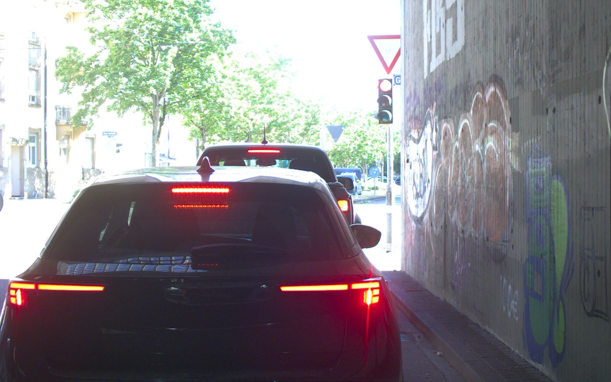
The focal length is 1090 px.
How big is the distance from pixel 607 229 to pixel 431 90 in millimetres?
7598

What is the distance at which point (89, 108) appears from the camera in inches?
2297

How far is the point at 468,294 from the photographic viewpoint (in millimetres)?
11114

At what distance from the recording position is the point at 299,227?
15.4 feet

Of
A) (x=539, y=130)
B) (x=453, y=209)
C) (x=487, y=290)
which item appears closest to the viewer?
(x=539, y=130)

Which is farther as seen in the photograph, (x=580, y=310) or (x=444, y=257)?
(x=444, y=257)

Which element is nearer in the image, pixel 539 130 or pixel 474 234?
pixel 539 130

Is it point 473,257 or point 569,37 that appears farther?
point 473,257

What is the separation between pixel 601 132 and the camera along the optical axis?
6.47 metres

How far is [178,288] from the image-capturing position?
4366 mm

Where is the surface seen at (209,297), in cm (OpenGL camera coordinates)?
(-37, -43, -426)

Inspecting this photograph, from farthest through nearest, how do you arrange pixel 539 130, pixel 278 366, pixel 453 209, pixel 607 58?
pixel 453 209
pixel 539 130
pixel 607 58
pixel 278 366

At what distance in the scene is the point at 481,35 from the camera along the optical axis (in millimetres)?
10247

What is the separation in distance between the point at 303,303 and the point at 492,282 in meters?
5.76

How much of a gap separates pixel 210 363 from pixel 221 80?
171ft

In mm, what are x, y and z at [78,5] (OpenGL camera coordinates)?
(-12705, 10217, -61634)

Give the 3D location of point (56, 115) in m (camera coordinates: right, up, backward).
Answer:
(-13.76, 3.97, -60.69)

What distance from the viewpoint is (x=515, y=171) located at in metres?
8.88

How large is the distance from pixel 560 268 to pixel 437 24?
6.33 metres

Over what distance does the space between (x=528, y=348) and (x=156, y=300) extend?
187 inches

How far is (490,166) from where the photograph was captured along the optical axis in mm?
9868

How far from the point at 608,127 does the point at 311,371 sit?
111 inches

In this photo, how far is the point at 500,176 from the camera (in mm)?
9423
